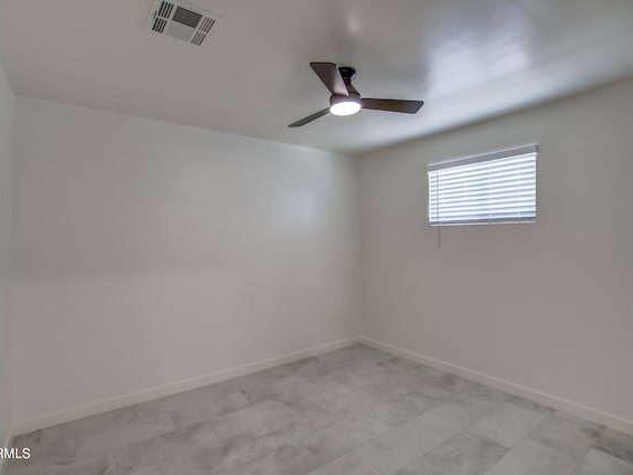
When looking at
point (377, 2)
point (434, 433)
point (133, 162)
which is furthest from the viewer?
point (133, 162)

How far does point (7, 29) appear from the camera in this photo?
1.76 metres

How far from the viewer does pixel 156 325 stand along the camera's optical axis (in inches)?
123

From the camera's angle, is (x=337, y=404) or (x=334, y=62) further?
(x=337, y=404)

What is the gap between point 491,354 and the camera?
3.34 meters

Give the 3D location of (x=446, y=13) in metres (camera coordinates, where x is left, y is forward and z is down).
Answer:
(-0.66, 1.75, -1.15)

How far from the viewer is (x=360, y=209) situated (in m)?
4.76

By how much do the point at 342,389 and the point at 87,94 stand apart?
335 centimetres

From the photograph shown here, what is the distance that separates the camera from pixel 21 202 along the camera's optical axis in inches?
100

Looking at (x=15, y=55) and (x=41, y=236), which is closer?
(x=15, y=55)

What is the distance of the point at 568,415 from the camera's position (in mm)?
2794

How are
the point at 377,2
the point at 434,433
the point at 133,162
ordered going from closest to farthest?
the point at 377,2
the point at 434,433
the point at 133,162

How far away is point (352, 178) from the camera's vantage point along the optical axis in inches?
185

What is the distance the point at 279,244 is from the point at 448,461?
258cm

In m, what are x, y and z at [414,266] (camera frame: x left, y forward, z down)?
(-1.17, 4.05, 0.35)

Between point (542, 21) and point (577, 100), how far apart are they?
1.33 m

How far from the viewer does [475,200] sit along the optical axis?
347 centimetres

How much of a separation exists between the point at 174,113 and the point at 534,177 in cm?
324

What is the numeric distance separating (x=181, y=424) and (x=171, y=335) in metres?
0.82

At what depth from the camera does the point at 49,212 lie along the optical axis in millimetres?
2651

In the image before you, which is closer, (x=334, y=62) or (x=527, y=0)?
(x=527, y=0)

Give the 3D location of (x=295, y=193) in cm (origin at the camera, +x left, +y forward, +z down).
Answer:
(26, 413, -53)

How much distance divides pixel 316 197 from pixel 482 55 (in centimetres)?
251
